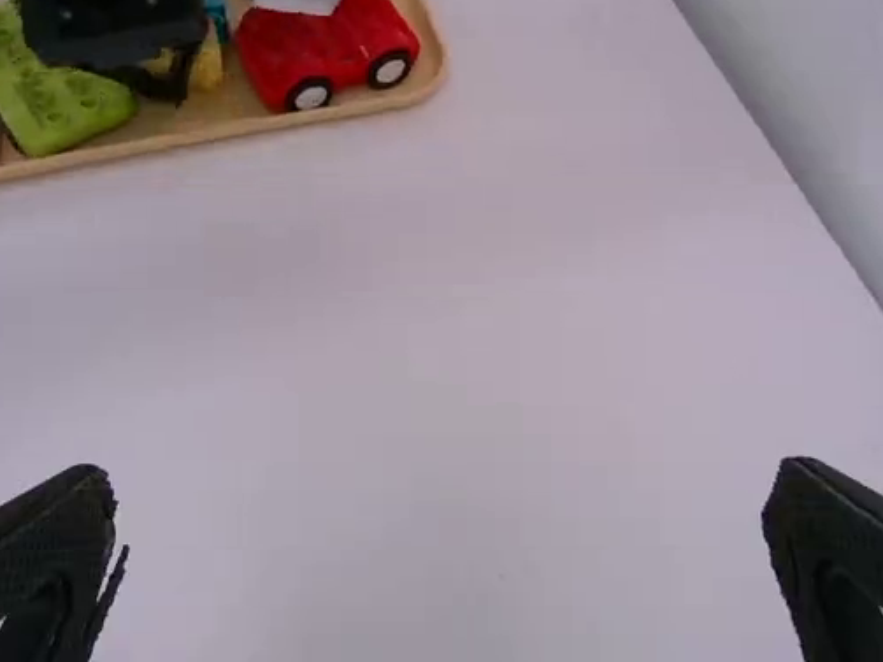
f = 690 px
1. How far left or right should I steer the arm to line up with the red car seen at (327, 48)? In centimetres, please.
Close to 6.2cm left.
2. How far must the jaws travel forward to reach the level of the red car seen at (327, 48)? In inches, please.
About 12.0in, forward only.
